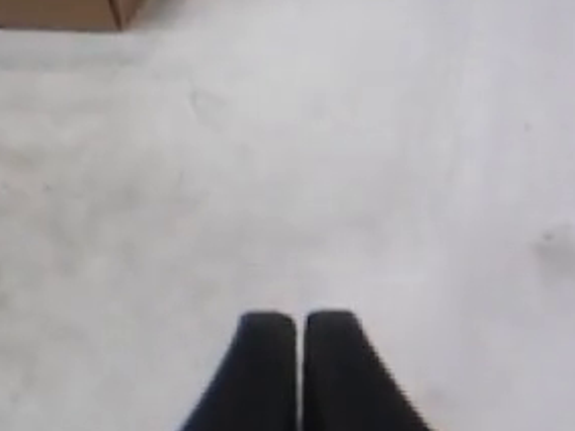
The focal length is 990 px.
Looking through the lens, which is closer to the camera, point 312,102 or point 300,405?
point 300,405

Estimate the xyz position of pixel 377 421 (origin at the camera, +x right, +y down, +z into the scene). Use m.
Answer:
(0.008, 0.018, 0.091)

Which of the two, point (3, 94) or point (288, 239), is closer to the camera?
point (288, 239)

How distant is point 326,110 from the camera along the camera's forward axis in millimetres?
371

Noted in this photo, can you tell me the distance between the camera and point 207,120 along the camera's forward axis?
0.376 meters

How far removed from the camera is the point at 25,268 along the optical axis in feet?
1.088

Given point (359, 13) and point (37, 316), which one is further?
point (359, 13)

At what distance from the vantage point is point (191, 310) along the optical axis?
309 mm

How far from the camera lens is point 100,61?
0.414 metres

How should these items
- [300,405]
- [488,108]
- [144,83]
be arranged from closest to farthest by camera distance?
[300,405]
[488,108]
[144,83]

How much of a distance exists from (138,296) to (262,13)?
0.529 feet

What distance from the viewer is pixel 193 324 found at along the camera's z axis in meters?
0.305

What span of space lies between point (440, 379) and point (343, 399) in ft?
0.622

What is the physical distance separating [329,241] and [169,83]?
0.375ft

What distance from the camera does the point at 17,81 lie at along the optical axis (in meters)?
0.410

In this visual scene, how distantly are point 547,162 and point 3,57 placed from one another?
0.235 m

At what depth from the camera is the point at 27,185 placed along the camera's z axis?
14.25 inches

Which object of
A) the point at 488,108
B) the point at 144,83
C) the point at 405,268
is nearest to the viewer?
the point at 405,268

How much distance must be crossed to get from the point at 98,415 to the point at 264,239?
77 mm

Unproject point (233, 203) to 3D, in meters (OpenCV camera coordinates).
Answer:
(-0.018, -0.004, 0.341)

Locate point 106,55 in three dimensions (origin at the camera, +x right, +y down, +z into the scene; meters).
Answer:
(-0.077, -0.068, 0.417)

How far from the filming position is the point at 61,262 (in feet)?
1.086

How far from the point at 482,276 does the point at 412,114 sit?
8.2 cm
